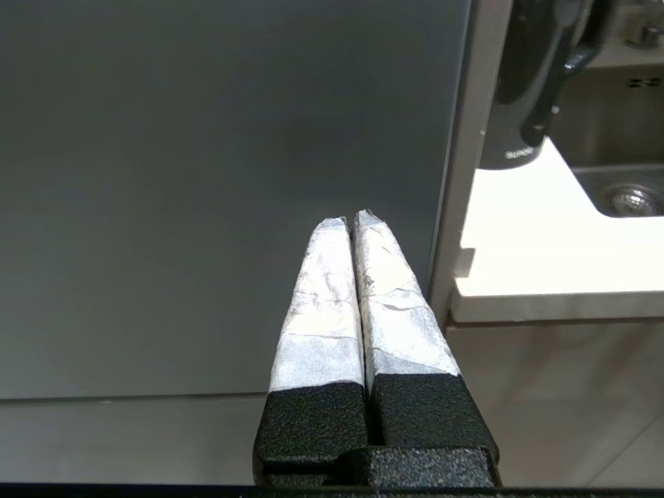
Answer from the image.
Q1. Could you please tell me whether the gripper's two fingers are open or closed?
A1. The gripper's two fingers are closed, or very nearly so.

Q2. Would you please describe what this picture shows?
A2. A gripper with two black fingers wrapped in whitish tape at the tips points toward a large plain grey panel, with a white counter, a metal sink and a black appliance with a handle on the right.

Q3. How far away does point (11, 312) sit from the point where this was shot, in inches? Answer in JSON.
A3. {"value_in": 12.0}

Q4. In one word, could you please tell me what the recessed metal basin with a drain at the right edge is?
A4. Sink

